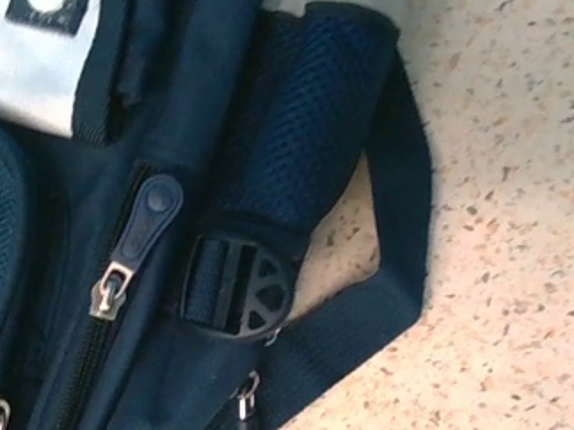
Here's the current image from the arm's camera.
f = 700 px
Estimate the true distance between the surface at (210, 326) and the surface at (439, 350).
They're about 7.5 centimeters apart.
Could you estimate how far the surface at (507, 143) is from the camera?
Close to 23.0 centimeters.
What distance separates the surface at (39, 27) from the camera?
I'd estimate 21.9 centimeters.
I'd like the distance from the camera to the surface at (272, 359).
23.3 centimeters or so.
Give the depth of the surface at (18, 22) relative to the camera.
Roughly 22.0 centimeters.
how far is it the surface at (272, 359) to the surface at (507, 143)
Close to 10.4 centimeters.
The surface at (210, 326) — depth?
I'd say 20.1 centimeters.
